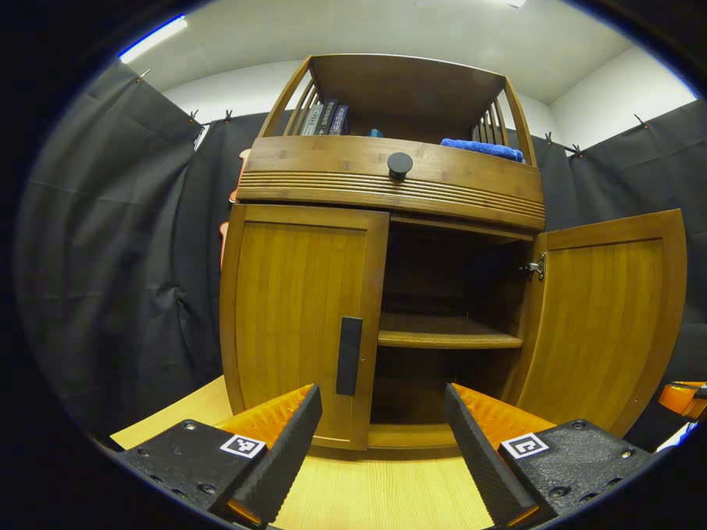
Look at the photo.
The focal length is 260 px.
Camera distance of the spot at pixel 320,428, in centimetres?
38.9
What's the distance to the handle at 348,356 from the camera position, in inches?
13.4
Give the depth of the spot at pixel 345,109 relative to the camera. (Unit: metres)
0.592
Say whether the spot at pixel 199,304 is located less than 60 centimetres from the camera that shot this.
no
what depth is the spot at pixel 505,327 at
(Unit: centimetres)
43.4
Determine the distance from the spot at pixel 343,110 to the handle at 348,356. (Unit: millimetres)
697
